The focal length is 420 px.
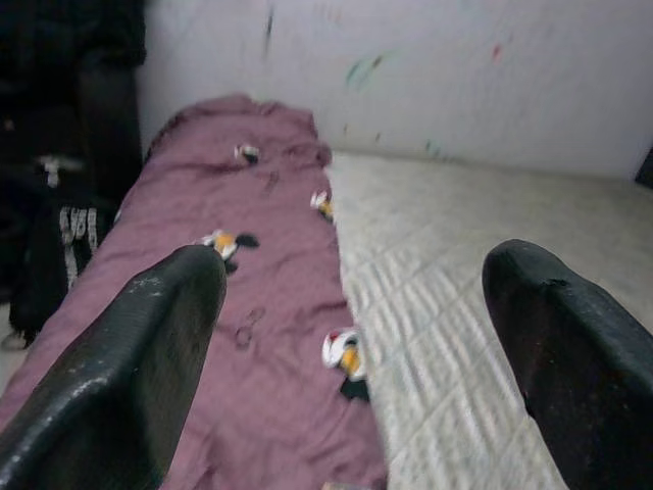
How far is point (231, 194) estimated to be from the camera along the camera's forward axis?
3.117 ft

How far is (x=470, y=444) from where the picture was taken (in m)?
0.51

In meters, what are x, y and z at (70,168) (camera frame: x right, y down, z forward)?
(-0.623, -0.184, 1.002)

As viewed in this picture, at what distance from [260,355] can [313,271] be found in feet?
0.72

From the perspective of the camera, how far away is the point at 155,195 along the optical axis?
89.8cm

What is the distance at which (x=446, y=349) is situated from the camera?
0.65 meters

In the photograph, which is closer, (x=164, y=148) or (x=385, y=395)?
(x=385, y=395)

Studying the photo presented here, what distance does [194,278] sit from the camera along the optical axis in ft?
0.27

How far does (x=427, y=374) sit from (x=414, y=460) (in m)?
0.14

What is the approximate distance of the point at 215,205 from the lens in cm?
89.5

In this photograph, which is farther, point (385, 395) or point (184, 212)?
point (184, 212)

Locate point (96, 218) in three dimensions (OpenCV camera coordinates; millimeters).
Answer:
(-579, -64, 1034)

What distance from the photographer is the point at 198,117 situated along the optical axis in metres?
1.20

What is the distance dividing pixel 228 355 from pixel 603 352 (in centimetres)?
54.5

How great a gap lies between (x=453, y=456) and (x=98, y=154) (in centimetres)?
102.1

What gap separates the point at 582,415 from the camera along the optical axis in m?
0.07

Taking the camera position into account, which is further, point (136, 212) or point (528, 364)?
point (136, 212)
